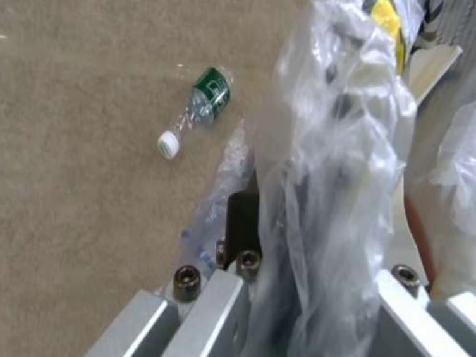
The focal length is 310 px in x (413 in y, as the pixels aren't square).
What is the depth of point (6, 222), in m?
0.390
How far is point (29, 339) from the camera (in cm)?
36.1
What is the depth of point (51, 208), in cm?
41.4
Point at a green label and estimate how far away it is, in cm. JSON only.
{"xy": [212, 84], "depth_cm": 54.0}
